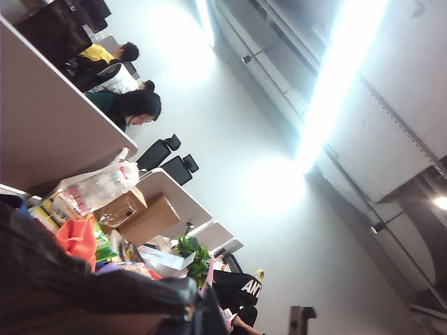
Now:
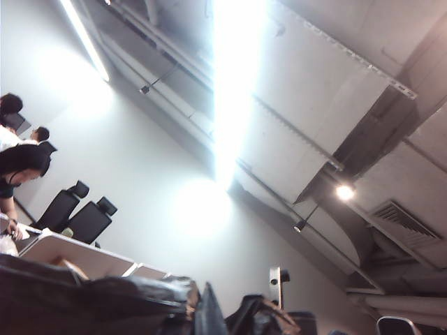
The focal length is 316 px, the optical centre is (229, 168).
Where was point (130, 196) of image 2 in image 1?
[212, 159]
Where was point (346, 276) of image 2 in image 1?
[414, 291]
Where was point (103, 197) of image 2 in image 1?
[189, 155]
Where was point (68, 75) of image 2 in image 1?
[179, 35]
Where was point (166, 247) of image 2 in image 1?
[235, 214]
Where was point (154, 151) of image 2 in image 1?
[242, 121]
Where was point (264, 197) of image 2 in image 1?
[343, 190]
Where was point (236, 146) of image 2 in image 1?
[327, 130]
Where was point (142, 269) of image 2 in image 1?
[216, 225]
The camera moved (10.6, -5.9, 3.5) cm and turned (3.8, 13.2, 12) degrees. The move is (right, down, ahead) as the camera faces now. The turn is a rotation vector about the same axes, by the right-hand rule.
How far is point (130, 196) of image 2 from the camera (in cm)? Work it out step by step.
Same point in image 1: (212, 159)
Lens distortion: small
Without the rotation = (212, 159) rotated by (-3.8, -13.2, -12) degrees = (138, 192)
Disparity in x = 138 - 130 = 8 px, too small to triangulate
Depth: about 499.4 cm
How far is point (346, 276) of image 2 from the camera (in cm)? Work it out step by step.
Same point in image 1: (414, 291)
Lens distortion: small
Without the rotation = (414, 291) rotated by (-3.8, -13.2, -12) degrees = (351, 270)
Disparity in y = 270 - 276 = -6 px, too small to triangulate
Depth: about 511.2 cm
